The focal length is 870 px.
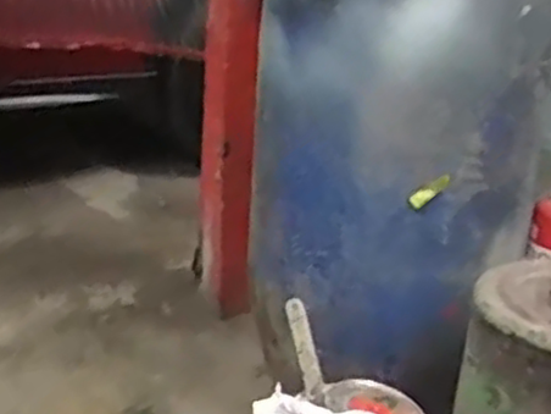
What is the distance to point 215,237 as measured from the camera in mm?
2139

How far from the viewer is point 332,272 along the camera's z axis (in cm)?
159.0

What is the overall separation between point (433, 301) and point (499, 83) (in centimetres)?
41.3

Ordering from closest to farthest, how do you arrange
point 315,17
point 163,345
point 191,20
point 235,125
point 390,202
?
point 315,17 < point 390,202 < point 235,125 < point 163,345 < point 191,20

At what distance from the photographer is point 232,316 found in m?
2.075

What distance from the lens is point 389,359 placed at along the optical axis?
1631 mm

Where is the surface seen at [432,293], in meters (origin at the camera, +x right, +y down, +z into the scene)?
(0.275, 0.154, 1.564)

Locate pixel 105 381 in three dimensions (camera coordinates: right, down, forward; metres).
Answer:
(-0.397, 0.408, 1.997)

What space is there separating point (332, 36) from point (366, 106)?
128mm

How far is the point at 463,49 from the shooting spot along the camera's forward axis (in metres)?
1.328

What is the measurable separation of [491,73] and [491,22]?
0.087m

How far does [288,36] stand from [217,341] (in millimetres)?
868

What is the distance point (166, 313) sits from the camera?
7.015 feet

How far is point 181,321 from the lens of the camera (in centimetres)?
211.8

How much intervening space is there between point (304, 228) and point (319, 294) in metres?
0.146

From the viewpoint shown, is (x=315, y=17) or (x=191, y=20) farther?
(x=191, y=20)

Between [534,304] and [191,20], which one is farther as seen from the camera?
[191,20]

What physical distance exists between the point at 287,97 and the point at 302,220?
220 millimetres

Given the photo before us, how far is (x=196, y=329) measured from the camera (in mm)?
2083

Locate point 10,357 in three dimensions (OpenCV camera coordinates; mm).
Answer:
(-627, 355, 2006)

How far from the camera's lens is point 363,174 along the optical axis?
147.8 centimetres

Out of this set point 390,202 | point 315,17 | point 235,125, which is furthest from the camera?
point 235,125

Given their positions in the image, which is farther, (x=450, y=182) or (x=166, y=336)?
(x=166, y=336)
